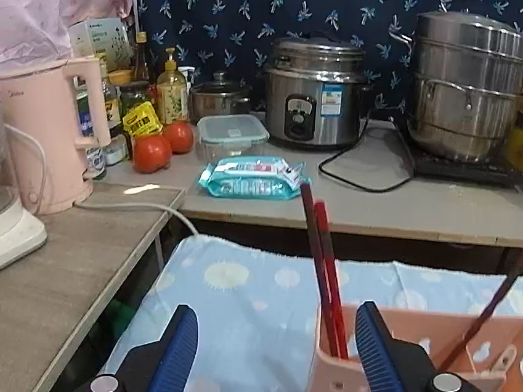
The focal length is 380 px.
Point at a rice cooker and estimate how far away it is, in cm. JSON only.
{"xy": [313, 96], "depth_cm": 82.8}
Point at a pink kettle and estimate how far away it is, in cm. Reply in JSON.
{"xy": [51, 137], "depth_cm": 52.1}
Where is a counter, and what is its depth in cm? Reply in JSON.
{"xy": [396, 206], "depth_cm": 68.4}
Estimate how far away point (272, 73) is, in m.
0.859
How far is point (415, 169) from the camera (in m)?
0.791
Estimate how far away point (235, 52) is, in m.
1.111
